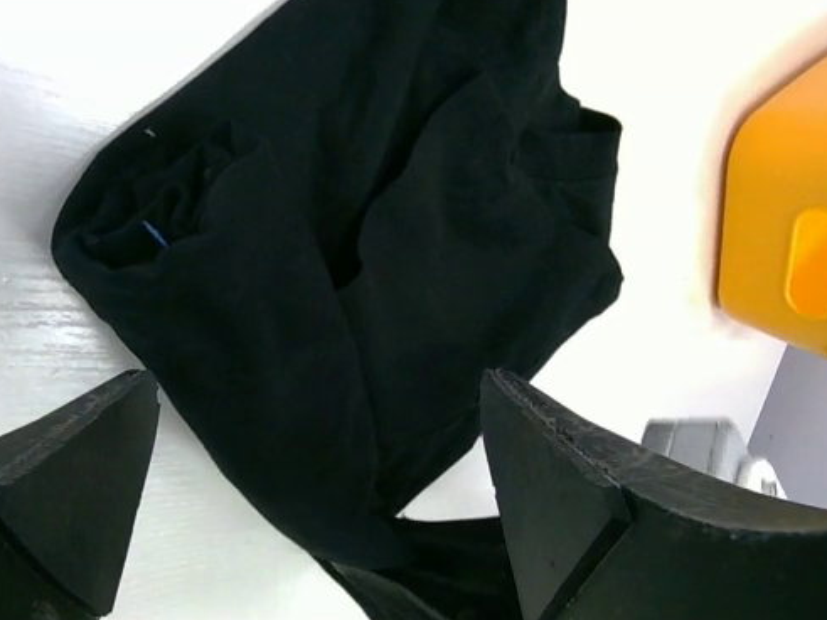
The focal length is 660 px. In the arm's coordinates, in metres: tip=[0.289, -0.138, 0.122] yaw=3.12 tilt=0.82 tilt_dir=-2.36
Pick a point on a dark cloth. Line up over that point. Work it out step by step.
Dark cloth: pixel (359, 219)
Going straight down, the gripper lands at: (161, 286)
Error right in the picture ≈ 0.096 m
Error up in the picture ≈ 0.008 m
Picture right, in the arm's axes = (cos(yaw), sin(yaw)) = (cos(3.12), sin(3.12)) = (-1.000, 0.022)
Picture up, in the arm's axes = (-sin(yaw), cos(yaw)) = (-0.022, -1.000)
Move = error right × picture right + error up × picture up = 0.096 × (-1.000, 0.022) + 0.008 × (-0.022, -1.000) = (-0.096, -0.006) m
New position = tip + move = (0.289, -0.138) + (-0.096, -0.006) = (0.193, -0.144) m
Distance to move = √((-0.096)² + (-0.006)²) = 0.096 m
Lined up already (within 0.02 m)? 0.096 ≥ 0.02, so no
